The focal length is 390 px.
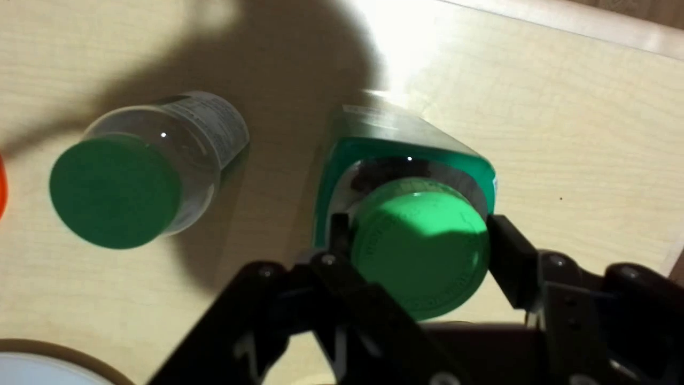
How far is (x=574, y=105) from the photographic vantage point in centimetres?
36.0

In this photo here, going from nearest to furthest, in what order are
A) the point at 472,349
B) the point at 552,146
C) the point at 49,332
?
the point at 472,349, the point at 552,146, the point at 49,332

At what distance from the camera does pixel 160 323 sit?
409 millimetres

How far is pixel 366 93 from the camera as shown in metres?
0.344

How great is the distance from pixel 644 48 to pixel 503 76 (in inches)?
4.98

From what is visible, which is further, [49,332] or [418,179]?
[49,332]

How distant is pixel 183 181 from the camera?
209mm

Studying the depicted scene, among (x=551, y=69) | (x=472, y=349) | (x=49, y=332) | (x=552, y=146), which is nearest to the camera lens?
(x=472, y=349)

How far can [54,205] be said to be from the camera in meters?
0.192

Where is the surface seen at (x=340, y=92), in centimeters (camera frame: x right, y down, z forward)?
(-0.4, -8.8, 34.3)

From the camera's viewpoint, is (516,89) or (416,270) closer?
(416,270)

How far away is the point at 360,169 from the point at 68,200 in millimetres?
144

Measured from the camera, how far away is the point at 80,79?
327 mm

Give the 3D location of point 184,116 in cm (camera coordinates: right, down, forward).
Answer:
(-9.8, -4.7, 24.0)

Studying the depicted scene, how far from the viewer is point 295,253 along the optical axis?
0.391 meters

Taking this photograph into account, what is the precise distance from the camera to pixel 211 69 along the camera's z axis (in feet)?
1.083

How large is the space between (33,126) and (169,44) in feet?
0.462

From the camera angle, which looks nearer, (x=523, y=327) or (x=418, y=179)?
(x=523, y=327)

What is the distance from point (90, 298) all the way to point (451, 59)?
1.367ft

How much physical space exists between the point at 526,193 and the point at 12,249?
497mm

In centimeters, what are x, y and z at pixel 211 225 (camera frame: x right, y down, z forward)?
(-12.8, 3.0, 37.6)

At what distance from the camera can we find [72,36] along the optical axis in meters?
0.316

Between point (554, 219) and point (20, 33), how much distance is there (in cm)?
50.3
